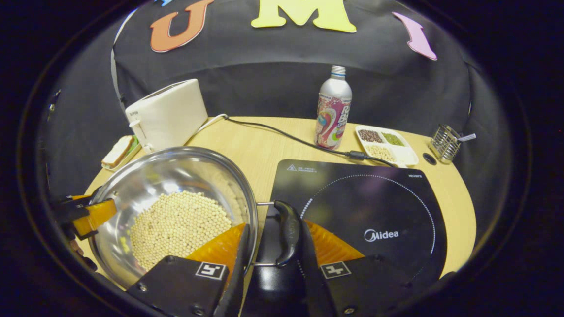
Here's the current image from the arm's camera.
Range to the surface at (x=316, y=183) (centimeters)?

~20.4 centimeters

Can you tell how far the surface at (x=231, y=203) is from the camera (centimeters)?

~19.1 centimeters

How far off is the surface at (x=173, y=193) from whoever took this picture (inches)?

~8.3 inches

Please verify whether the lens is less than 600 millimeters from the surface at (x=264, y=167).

Yes

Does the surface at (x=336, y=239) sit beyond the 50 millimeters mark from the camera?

Yes

